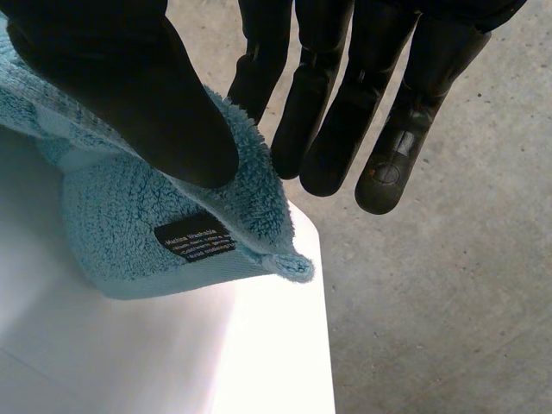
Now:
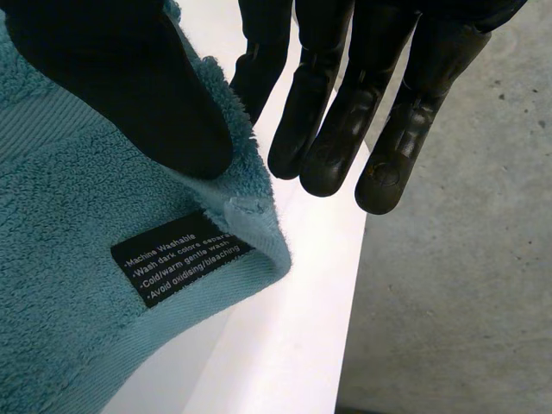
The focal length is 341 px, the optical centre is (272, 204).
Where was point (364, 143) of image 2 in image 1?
[304, 214]
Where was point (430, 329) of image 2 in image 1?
[427, 362]
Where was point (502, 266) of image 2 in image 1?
[455, 280]
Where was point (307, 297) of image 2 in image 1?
[285, 340]
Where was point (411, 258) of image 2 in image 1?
[381, 299]
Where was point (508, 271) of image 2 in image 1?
[462, 282]
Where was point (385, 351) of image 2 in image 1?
[399, 402]
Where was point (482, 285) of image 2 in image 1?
[449, 303]
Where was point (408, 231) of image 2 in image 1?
[368, 276]
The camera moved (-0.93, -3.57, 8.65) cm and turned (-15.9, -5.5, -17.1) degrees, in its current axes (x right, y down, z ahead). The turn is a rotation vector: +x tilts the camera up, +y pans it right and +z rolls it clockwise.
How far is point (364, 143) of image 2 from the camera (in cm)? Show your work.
Match in image 1: (304, 214)
Lens distortion: small
Corrected for the turn = (304, 214) rotated by (15.9, 5.5, 17.1) degrees = (348, 133)
Parallax in x = 348 - 364 = -16 px
Pixels from centre = 348 - 272 = 76 px
Depth = (focal length × move right - pixels from centre × move ahead) / parallax = (341 × (-0.93) - 76 × 8.65) / (-16) = (-317.13 - 657.4) / (-16) = -974.53 / (-16) = 60.9 cm
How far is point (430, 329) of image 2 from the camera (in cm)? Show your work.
Match in image 1: (427, 362)
Lens distortion: small
Corrected for the turn = (427, 362) rotated by (15.9, 5.5, 17.1) degrees = (412, 303)
Parallax in y = 303 - 329 = -26 px
Pixels from centre = 303 - 204 = 99 px
Depth = (focal length × move down - pixels from centre × move ahead) / parallax = (341 × (-3.57) - 99 × 8.65) / (-26) = (-1217.37 - 856.35) / (-26) = -2073.72 / (-26) = 79.8 cm
